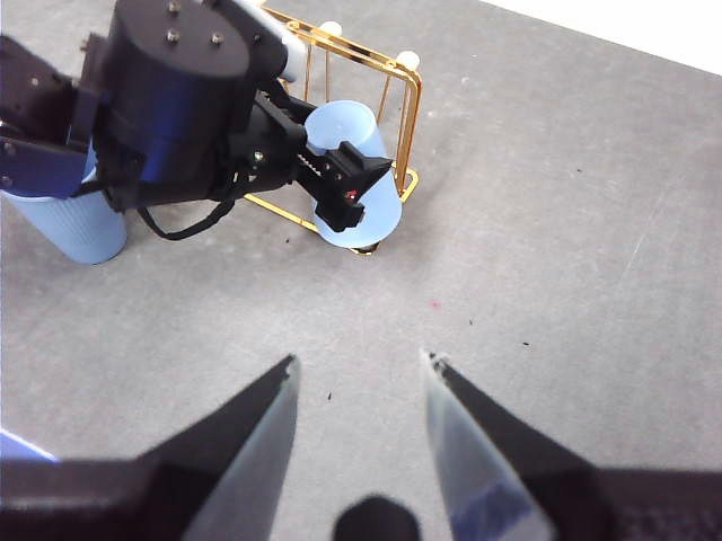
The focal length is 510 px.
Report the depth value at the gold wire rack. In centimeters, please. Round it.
The camera is 40 cm from the gold wire rack.
